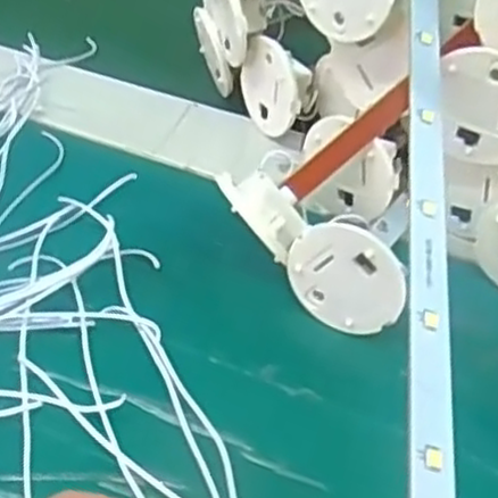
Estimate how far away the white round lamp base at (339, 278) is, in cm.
26.0
